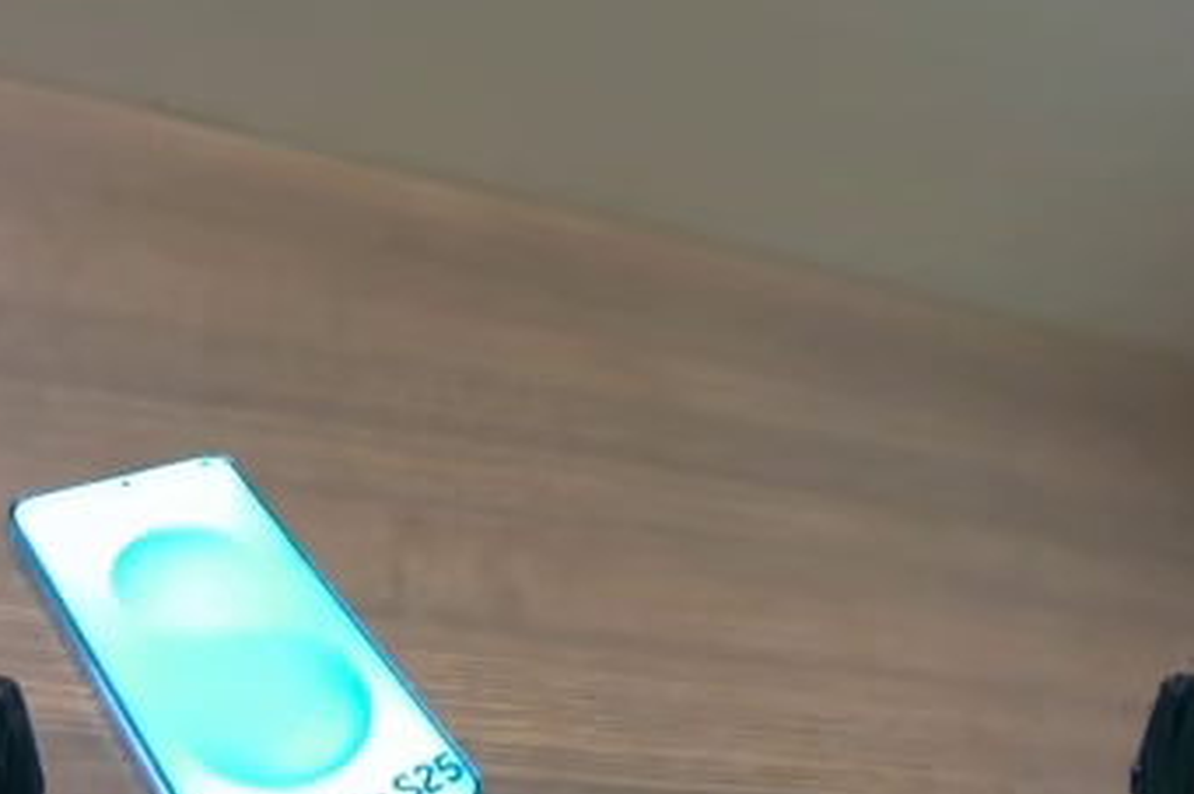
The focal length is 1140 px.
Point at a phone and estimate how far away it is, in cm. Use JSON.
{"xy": [302, 764], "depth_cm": 27.9}
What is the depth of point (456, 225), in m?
0.59
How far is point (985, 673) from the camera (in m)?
0.42
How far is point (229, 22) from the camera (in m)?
0.56
